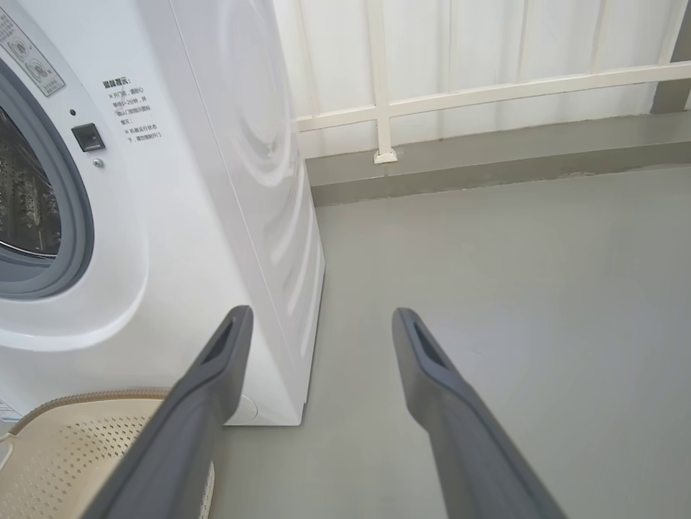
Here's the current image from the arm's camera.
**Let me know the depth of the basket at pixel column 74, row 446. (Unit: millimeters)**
Depth: 447 mm.

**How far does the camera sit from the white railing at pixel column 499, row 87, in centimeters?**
About 90 cm.

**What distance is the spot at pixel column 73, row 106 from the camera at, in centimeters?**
Roughly 24 cm from the viewpoint.

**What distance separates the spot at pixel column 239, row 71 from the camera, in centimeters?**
That's 34 cm.

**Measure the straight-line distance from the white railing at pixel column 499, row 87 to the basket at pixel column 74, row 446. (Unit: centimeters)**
~110 cm

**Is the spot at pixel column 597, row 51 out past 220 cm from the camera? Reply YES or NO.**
NO.

